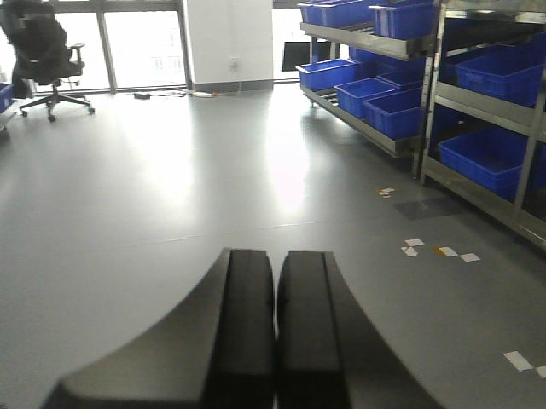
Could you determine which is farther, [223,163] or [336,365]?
[223,163]

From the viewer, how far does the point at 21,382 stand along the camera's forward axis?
4.063 ft

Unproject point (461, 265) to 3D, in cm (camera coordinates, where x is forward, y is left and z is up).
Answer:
(161.3, -75.9, -29.9)

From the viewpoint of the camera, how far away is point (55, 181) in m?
2.434

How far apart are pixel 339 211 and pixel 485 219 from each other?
2.168ft

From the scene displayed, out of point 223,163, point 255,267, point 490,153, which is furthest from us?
point 223,163

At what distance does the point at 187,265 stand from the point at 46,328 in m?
0.531

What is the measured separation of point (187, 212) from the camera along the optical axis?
2.150m

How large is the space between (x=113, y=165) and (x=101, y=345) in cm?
155.6

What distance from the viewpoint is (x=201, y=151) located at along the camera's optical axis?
2.980 meters

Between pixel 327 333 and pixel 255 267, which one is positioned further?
pixel 255 267

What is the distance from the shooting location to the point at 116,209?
223.3 cm

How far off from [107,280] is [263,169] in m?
1.178

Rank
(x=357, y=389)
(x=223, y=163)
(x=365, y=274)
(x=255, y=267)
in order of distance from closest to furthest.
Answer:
1. (x=357, y=389)
2. (x=255, y=267)
3. (x=365, y=274)
4. (x=223, y=163)

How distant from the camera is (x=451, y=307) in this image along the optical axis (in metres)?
1.403

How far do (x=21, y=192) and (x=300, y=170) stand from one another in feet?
5.081

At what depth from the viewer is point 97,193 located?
7.754 ft

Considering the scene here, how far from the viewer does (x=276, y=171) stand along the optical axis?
8.218 feet

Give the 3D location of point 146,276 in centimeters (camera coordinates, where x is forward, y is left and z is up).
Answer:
(164.3, 44.0, -34.8)

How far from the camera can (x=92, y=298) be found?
4.985 feet

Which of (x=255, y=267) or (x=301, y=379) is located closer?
(x=301, y=379)

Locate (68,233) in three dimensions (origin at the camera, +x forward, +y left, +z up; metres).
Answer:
(1.983, 0.888, -0.216)

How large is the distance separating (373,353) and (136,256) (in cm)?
180.5
